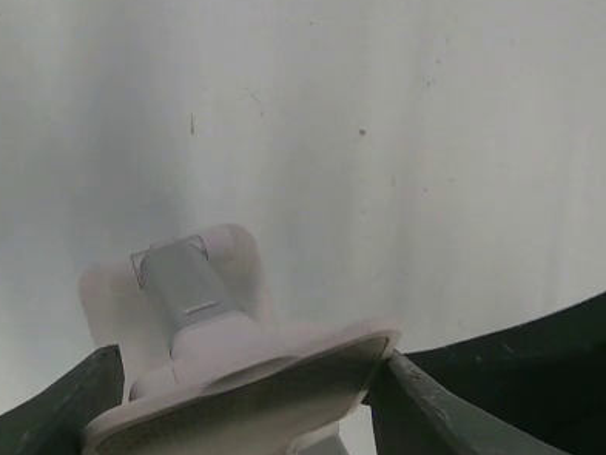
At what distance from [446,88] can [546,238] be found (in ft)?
0.44

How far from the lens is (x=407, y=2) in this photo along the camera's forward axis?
1.239 feet

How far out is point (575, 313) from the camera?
7.46 inches

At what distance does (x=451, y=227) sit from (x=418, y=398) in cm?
30.4

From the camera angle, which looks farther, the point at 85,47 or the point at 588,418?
the point at 85,47

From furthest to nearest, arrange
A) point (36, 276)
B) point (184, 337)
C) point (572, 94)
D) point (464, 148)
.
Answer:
1. point (572, 94)
2. point (464, 148)
3. point (36, 276)
4. point (184, 337)

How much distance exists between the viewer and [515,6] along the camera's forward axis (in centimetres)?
42.0

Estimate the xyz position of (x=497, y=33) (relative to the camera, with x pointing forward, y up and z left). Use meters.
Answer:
(0.413, 0.125, -0.125)

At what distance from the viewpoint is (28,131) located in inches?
10.85

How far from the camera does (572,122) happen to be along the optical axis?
0.45 meters

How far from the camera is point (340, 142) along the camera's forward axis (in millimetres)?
358

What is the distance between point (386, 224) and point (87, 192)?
179 mm

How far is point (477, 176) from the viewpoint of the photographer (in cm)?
40.9

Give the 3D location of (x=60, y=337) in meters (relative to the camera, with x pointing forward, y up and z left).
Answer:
(0.284, -0.054, 0.119)

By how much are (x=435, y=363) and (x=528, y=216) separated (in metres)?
0.26

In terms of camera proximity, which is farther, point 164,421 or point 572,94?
point 572,94

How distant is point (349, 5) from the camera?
35.8 centimetres

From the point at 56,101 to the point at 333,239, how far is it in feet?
0.55

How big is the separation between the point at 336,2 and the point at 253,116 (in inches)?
3.31

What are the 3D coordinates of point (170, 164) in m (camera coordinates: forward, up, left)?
(0.309, 0.032, 0.068)

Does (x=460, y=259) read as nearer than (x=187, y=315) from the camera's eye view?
No

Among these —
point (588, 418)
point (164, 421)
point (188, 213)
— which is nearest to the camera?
point (164, 421)

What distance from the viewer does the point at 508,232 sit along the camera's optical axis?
42.5 cm
